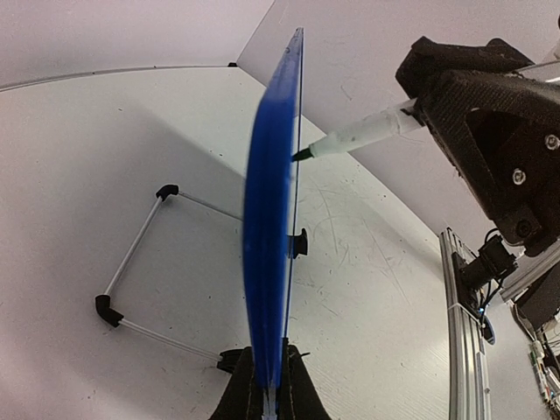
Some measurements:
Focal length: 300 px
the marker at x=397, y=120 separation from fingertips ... 9 centimetres
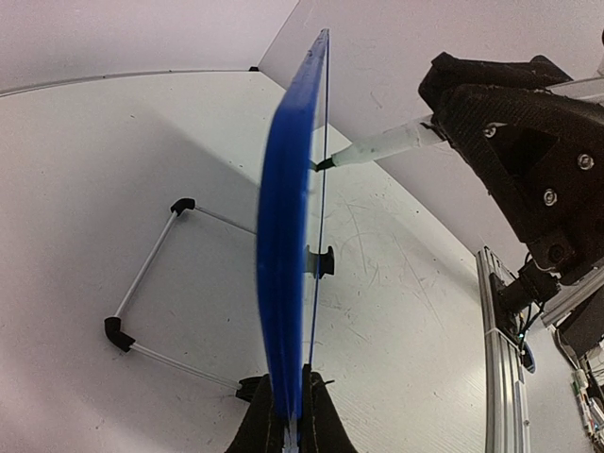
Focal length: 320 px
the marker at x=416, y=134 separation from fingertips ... 9 centimetres
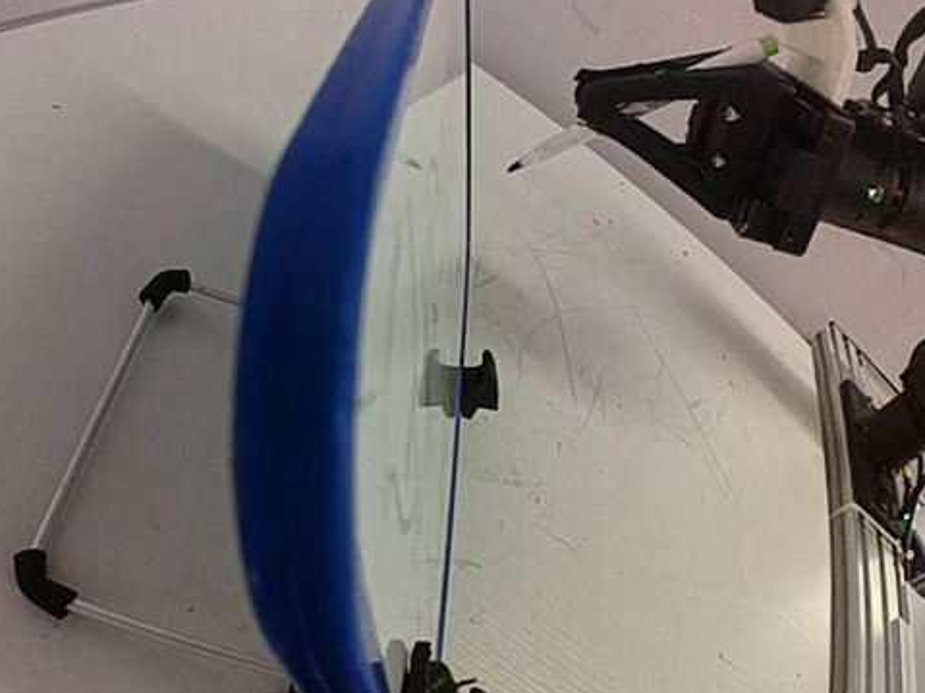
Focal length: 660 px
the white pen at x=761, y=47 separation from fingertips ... 27 centimetres
